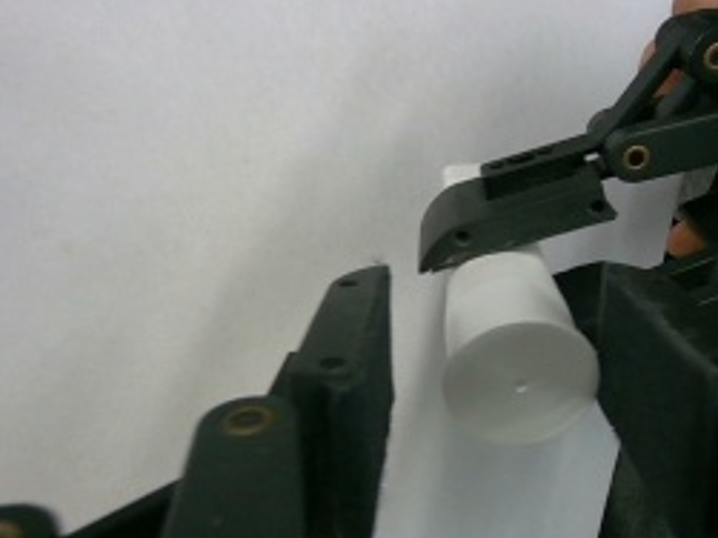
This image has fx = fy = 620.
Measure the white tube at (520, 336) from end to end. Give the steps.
Actual size ~ 3.8 cm
Endpoints: (520, 250), (520, 442)
Size in the image = 442 - 250 = 192 px
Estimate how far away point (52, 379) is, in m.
0.17
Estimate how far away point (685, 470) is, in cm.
7.4
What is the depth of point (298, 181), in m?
0.21
